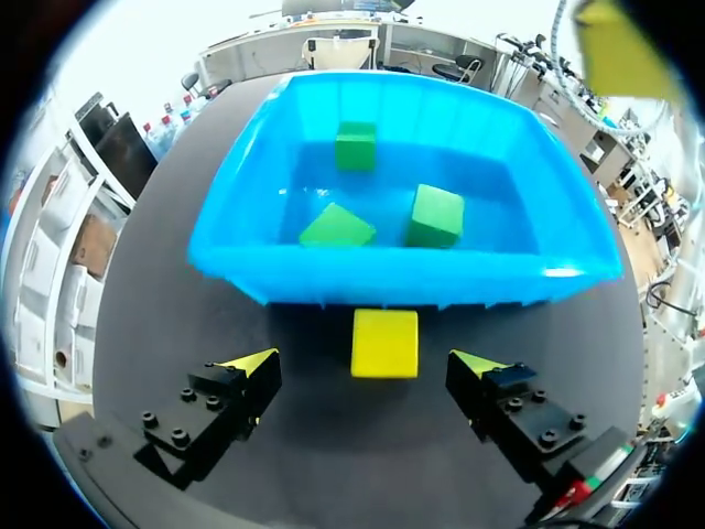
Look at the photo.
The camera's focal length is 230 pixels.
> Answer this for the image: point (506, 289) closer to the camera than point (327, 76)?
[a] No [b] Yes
b
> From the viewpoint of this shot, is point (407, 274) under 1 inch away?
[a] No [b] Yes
a
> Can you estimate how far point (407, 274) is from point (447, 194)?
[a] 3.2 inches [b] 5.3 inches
a
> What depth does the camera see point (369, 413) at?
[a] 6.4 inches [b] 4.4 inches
b
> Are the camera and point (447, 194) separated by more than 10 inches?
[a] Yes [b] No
b
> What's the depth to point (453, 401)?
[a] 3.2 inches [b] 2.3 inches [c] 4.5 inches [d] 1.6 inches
c
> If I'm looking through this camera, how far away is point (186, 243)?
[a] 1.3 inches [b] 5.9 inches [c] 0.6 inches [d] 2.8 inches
b
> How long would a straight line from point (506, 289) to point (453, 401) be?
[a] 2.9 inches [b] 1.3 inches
a
